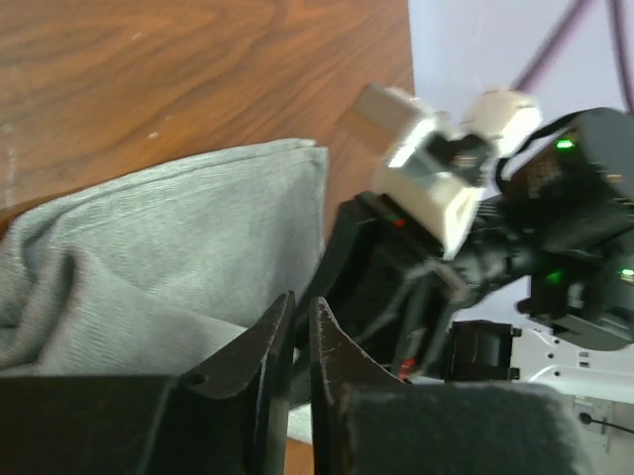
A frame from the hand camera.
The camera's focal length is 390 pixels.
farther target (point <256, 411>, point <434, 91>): point <434, 91>
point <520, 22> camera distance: 51.2 centimetres
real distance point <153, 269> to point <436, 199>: 12.3 centimetres
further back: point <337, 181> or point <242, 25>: point <337, 181>
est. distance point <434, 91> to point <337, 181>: 37.0 centimetres
